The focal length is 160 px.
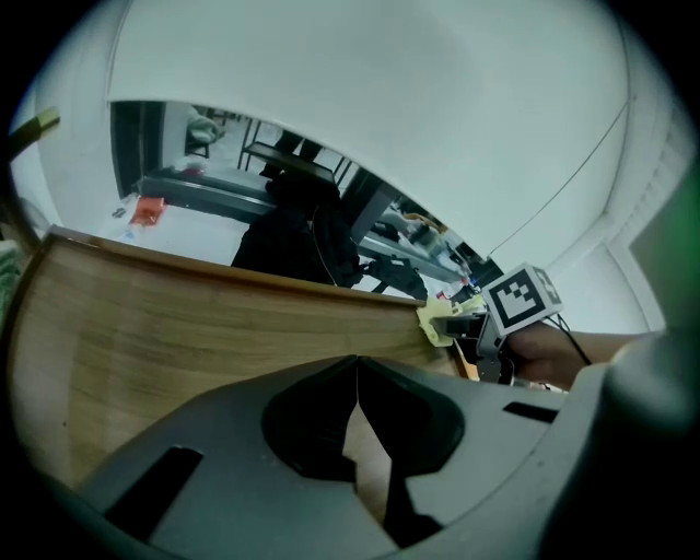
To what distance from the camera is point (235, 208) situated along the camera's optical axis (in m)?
0.485

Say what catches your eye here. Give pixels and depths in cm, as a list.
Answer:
- cloth (438, 335): 26.2 cm

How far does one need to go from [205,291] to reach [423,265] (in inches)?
45.22

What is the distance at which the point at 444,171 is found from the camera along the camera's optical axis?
42.4 cm

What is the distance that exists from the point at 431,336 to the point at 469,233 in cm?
66.4

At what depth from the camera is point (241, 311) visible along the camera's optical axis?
0.441 feet

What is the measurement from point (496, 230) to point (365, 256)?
2.316ft

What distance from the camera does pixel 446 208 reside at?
543 mm

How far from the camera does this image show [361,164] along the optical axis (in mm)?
383

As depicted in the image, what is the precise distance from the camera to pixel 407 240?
50.05 inches

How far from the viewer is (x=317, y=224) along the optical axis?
51.2 centimetres

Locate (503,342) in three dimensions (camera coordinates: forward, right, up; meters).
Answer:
(0.146, 0.173, -0.075)

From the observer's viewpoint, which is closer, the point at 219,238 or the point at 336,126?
the point at 336,126

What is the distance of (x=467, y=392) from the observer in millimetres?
52

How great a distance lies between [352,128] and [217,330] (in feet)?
1.491

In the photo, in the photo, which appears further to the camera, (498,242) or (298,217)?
(498,242)

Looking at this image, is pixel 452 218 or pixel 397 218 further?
pixel 397 218

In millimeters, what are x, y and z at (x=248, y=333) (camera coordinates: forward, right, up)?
(130, -94, -49)
